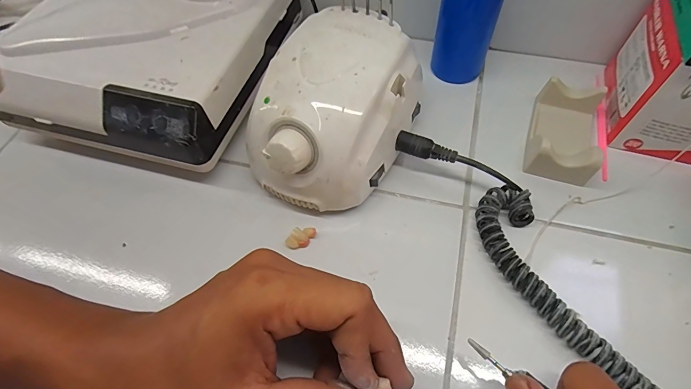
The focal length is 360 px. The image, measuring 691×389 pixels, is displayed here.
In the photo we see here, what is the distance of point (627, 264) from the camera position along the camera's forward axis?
24.3 cm

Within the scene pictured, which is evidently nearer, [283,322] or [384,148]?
[283,322]

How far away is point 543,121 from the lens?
304mm

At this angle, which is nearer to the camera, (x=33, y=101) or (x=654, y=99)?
(x=654, y=99)

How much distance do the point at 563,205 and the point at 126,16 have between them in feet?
1.232

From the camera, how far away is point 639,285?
0.235 m

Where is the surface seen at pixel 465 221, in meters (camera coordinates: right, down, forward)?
(0.091, 0.021, 0.268)

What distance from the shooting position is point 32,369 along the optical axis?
18.0cm

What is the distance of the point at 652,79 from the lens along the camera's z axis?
0.247 metres

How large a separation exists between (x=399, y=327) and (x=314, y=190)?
10.8 cm

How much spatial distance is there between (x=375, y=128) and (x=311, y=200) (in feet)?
0.226

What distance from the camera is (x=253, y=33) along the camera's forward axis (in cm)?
29.8

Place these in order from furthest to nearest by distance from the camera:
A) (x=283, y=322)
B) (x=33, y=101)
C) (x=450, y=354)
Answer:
1. (x=33, y=101)
2. (x=450, y=354)
3. (x=283, y=322)

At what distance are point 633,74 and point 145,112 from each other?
1.209 ft

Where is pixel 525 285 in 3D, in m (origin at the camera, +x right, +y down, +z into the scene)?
(0.117, 0.059, 0.227)

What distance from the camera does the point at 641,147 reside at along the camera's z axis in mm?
280

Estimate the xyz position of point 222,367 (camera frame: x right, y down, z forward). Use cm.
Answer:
(-5.4, 7.7, 16.2)

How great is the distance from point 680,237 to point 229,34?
37.0cm

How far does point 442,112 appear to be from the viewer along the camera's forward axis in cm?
32.1

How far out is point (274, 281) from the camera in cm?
16.7

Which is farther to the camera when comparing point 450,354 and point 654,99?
point 654,99

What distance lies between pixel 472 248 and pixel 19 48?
36.8cm

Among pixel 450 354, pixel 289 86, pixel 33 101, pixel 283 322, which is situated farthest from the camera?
pixel 33 101
